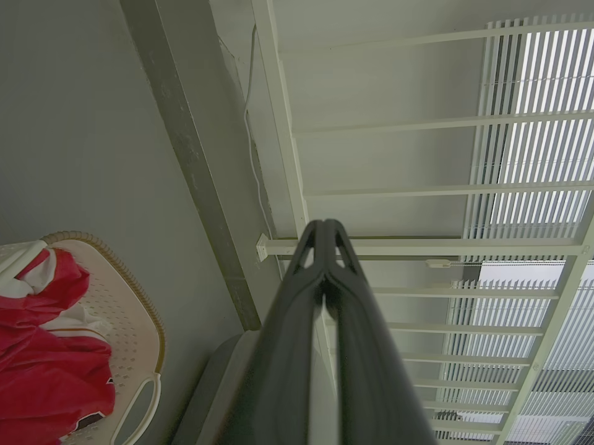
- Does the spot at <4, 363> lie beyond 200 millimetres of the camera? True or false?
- True
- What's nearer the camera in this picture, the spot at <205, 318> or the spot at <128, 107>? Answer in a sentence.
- It's the spot at <128, 107>.
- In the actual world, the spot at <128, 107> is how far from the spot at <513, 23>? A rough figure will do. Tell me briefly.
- Close to 914 millimetres.
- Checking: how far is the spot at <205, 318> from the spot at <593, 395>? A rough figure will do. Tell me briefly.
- Just about 1769 millimetres.
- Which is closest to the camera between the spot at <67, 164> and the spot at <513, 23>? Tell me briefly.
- Should be the spot at <67, 164>.
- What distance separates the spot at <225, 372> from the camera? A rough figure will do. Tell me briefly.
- 731 millimetres from the camera.
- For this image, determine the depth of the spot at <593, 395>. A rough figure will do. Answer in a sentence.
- Its depth is about 1289 millimetres.
